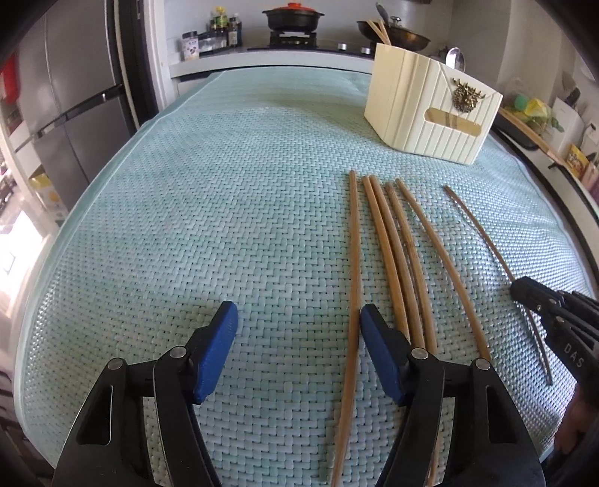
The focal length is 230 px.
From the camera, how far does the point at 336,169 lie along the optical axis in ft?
0.687

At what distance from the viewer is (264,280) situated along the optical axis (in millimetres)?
137

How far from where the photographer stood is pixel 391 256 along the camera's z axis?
146mm

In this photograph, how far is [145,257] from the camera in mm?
141

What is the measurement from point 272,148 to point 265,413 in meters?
0.232

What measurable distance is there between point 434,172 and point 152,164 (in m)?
0.319

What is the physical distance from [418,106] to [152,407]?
335 millimetres

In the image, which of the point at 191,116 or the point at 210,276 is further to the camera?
the point at 191,116

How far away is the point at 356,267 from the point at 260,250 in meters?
0.063

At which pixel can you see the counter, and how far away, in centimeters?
(224,187), 18.8 centimeters

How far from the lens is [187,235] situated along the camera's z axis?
15.5cm

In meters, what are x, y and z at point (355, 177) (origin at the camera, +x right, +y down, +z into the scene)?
(0.054, -0.065, 0.203)

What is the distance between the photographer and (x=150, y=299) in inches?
4.84

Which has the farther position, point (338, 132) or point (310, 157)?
point (338, 132)

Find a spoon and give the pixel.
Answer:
[454, 60]

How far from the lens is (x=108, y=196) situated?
0.181 meters

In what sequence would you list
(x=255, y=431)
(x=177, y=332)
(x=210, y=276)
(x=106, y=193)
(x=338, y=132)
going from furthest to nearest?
(x=338, y=132) > (x=106, y=193) > (x=210, y=276) > (x=177, y=332) > (x=255, y=431)

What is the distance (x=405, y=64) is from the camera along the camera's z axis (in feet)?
0.546

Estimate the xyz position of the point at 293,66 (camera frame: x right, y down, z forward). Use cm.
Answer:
(-1.1, -54.3, 53.9)
